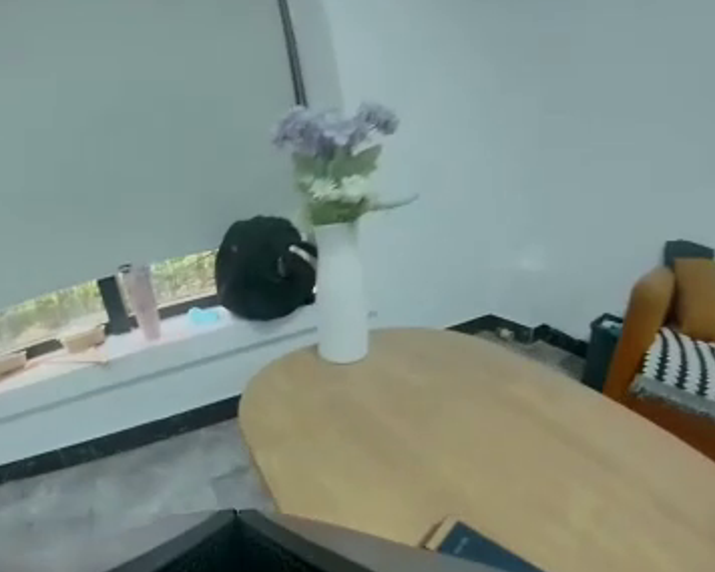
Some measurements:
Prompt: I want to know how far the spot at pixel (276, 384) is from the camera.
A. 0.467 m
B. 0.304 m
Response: A.

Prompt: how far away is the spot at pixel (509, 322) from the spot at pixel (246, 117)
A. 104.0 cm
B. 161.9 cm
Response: B.

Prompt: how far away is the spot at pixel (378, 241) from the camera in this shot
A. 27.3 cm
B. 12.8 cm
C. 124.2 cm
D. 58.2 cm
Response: C.

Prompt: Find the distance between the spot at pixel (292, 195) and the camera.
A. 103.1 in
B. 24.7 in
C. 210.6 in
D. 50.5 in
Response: D.

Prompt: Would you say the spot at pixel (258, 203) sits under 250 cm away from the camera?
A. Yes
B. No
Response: A.

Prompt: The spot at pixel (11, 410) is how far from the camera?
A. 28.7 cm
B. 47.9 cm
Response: B.

